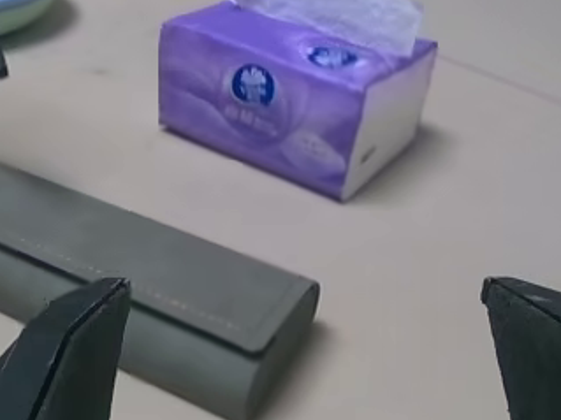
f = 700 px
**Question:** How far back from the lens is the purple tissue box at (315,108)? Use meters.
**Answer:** about 0.325 m

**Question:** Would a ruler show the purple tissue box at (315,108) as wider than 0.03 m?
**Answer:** yep

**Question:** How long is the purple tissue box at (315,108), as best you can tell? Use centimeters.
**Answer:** about 14.0 cm

